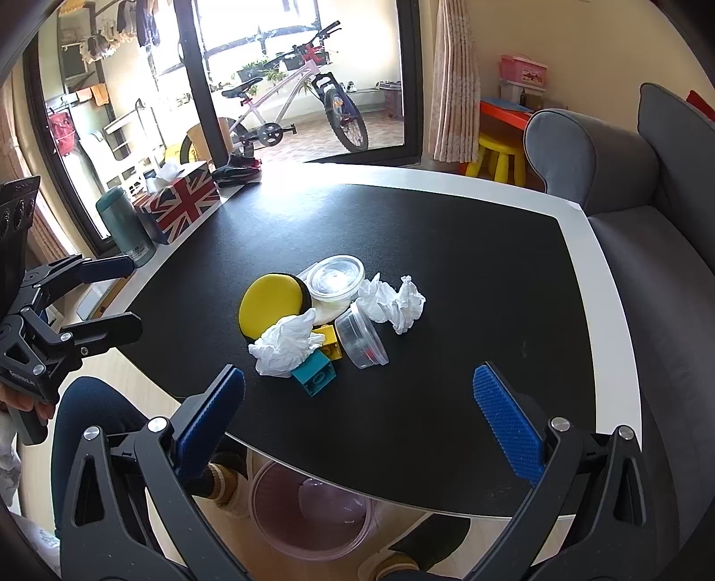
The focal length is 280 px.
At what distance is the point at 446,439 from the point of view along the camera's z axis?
19.3 centimetres

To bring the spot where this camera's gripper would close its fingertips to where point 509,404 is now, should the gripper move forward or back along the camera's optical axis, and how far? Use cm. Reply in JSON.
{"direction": "back", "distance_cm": 5.1}

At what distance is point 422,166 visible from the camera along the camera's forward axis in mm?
1489

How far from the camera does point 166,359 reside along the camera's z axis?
268mm

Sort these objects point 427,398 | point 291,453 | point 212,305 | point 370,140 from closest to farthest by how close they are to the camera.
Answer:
point 291,453 < point 427,398 < point 212,305 < point 370,140

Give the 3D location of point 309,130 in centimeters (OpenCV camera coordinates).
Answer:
(-40.7, -136.7, 204.5)

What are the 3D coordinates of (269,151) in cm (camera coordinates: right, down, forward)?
(-55.2, -87.4, 151.1)

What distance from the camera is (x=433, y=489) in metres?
0.166

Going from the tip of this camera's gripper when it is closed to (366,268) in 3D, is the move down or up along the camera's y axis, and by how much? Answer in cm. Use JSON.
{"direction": "up", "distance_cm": 6.3}

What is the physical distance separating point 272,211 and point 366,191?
6.62 inches

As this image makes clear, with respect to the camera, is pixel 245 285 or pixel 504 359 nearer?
pixel 504 359

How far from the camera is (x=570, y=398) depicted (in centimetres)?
19.1

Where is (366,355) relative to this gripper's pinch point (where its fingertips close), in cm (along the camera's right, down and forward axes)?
(0.6, 1.6, 8.8)

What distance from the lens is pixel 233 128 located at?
130.4cm

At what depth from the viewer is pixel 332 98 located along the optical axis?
1.388m

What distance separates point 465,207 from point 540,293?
0.640ft

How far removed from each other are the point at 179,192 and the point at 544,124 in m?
0.778

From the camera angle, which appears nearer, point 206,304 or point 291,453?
point 291,453

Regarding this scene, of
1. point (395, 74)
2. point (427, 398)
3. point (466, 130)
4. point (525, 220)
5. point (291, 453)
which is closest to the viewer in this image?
point (291, 453)

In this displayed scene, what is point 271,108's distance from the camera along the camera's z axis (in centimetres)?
133.7

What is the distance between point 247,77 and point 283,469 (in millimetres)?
1969

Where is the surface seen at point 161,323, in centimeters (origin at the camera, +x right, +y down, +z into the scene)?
(-26.7, 4.6, 30.6)

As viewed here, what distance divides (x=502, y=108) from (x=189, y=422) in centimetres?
137.7

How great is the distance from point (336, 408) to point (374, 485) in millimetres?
75

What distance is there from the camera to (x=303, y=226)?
0.409 meters

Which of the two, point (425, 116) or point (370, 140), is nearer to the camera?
point (425, 116)

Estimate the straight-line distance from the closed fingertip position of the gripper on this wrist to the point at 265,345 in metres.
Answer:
0.114
